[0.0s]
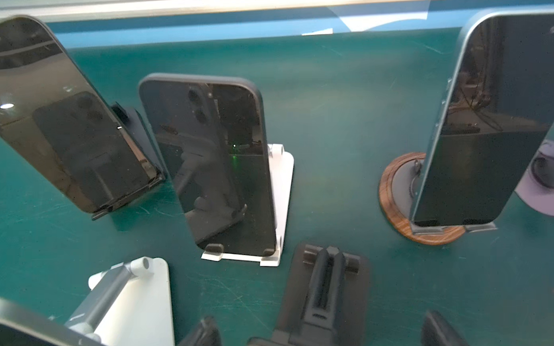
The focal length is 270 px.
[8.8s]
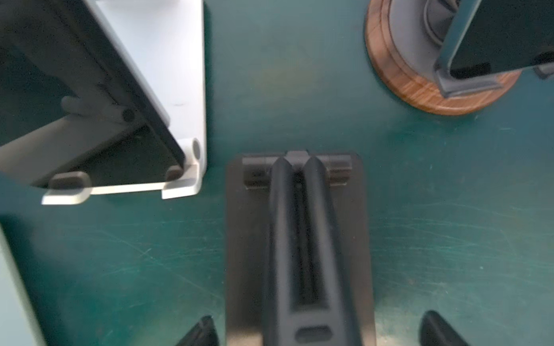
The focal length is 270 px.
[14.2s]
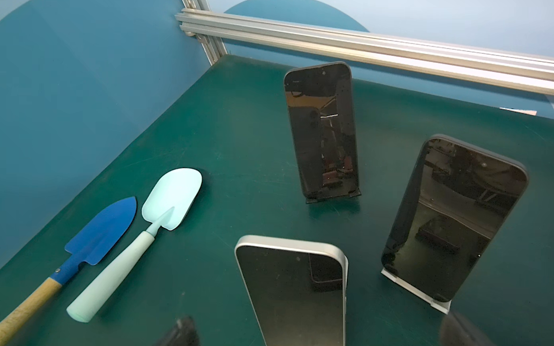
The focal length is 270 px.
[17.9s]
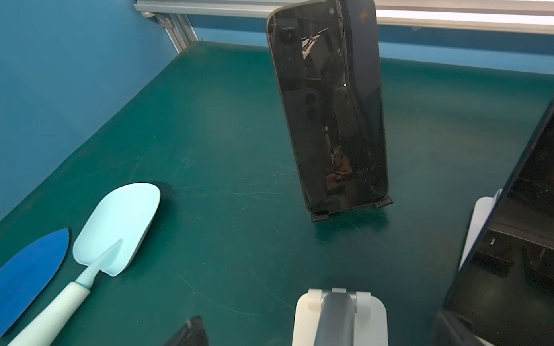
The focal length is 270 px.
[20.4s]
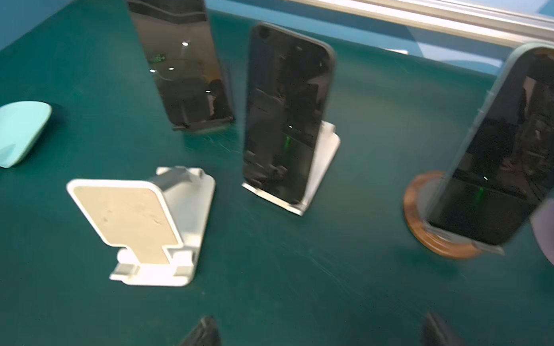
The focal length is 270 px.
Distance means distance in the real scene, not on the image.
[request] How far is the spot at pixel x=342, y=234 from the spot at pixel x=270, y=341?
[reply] 11.3 centimeters
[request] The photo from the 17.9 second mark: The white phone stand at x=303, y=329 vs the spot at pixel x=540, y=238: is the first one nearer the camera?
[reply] nope
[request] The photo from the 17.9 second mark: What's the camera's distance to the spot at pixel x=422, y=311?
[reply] 18.1 centimeters
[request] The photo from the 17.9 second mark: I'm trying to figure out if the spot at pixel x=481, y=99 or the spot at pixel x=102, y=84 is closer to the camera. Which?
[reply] the spot at pixel x=481, y=99
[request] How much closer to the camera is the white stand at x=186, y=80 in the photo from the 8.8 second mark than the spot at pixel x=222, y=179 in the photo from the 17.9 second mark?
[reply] 15.7 centimeters
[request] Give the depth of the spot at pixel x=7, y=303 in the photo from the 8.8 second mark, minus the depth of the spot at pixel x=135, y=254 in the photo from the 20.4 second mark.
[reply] -11.1 centimeters
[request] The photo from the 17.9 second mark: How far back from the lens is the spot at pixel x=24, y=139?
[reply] 37.1 centimeters
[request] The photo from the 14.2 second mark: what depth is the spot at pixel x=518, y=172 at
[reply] 15.8 centimeters
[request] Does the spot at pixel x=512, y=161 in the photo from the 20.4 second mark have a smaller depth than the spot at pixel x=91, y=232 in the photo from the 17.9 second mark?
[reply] yep
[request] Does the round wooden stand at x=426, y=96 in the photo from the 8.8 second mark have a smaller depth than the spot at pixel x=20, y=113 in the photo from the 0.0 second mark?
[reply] yep
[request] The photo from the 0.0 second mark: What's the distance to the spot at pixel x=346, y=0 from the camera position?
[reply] 31.1 centimeters
